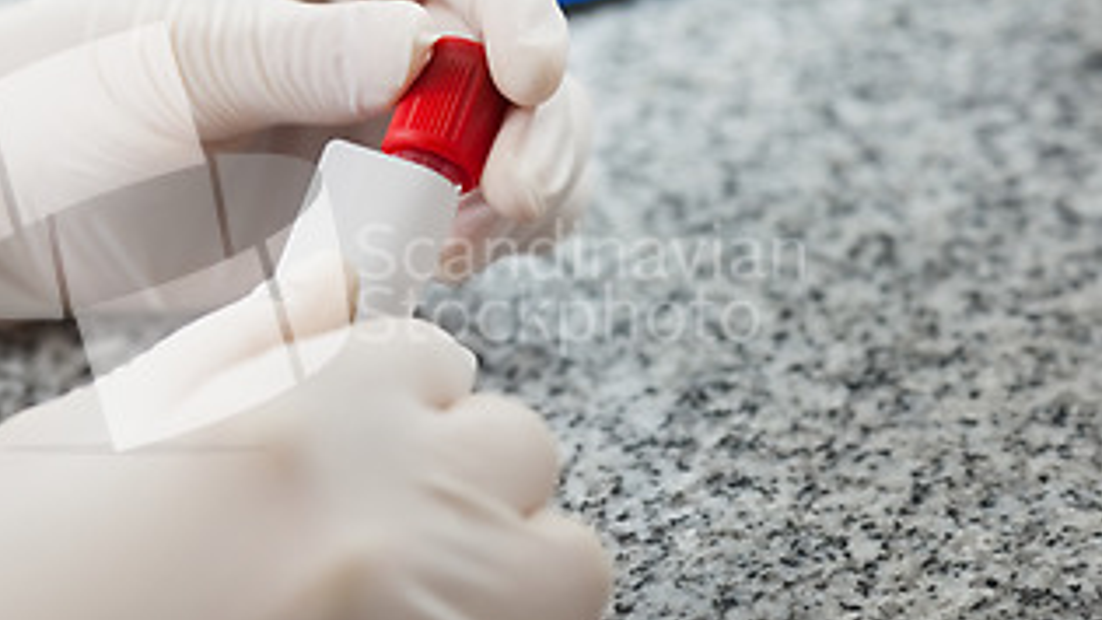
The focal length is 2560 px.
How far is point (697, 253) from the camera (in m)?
0.51
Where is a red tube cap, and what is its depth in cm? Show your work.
Location: (449, 113)
Endpoints: (439, 173), (467, 40)
Size in the image = √((467 − 439)² + (173 − 40)²) = 136 px
Real size ≈ 2.4 cm
Depth = focal length × real size ÷ size in the image = 2560 × 2.4 ÷ 136 = 45.2 cm
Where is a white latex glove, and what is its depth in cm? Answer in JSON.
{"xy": [124, 99], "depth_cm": 49.9}
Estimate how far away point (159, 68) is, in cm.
49.5
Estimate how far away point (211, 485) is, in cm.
40.4
